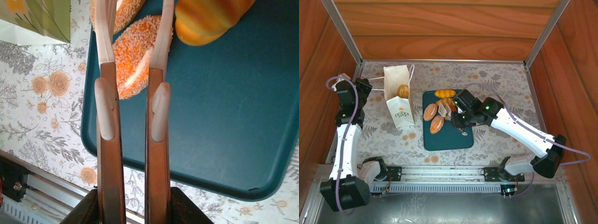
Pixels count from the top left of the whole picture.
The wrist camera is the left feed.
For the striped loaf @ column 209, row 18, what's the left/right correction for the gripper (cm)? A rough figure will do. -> right: 8 cm
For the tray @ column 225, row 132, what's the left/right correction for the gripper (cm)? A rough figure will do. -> right: 11 cm
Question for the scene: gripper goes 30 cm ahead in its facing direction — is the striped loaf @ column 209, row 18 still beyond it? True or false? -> false
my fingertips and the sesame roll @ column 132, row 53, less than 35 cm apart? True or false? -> true
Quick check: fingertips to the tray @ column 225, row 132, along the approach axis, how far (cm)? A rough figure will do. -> 15 cm
